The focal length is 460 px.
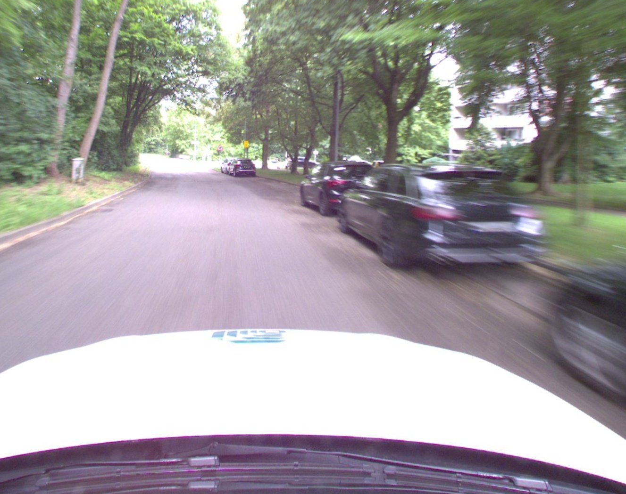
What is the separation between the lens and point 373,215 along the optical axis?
7455 mm

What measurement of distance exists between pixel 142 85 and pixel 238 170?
988 cm

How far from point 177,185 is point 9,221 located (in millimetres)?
17438

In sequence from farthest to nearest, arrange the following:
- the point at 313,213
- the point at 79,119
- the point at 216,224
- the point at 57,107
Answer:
the point at 79,119
the point at 57,107
the point at 313,213
the point at 216,224

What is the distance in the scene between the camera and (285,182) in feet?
89.5

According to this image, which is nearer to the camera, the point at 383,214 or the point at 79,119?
the point at 383,214

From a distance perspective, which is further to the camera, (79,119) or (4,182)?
(79,119)

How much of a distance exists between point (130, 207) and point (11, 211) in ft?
12.9

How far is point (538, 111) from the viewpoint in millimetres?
21057

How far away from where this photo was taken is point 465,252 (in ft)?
19.4

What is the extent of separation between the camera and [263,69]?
21.8 metres

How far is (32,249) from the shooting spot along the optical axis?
7.44 metres

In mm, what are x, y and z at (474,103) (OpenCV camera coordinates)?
(9634, -8660, 28361)

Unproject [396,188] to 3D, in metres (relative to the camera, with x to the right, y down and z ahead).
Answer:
(1.31, -0.98, 7.73)

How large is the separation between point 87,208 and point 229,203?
4.75 meters

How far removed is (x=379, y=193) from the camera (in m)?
7.41

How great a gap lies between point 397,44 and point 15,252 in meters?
8.68

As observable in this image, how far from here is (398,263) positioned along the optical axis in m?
6.83

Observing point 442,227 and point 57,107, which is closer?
point 442,227

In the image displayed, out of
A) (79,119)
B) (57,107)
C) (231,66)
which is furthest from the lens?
(231,66)

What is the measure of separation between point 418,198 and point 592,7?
290cm

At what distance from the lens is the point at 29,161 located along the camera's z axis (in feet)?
46.3

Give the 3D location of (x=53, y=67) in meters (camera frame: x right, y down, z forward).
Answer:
(-10.39, -6.97, 16.08)
